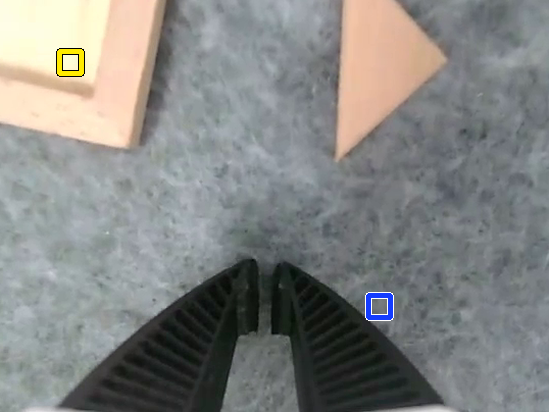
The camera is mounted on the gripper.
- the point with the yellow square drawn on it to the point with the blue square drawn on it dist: 10.0 cm
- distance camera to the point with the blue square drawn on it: 12.7 cm
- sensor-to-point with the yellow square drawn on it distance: 11.0 cm
